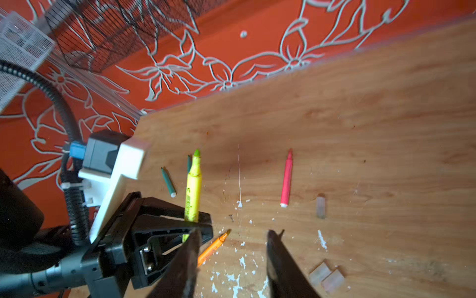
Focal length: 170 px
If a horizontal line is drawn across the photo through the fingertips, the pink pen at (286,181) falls above it.
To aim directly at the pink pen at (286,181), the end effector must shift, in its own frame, down.
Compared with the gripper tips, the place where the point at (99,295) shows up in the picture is lower.
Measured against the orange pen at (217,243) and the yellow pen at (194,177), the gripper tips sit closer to the yellow pen.
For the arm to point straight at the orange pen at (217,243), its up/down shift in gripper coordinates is 26.2cm down.
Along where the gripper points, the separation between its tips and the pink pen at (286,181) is 22.3cm.
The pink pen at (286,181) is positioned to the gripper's right.
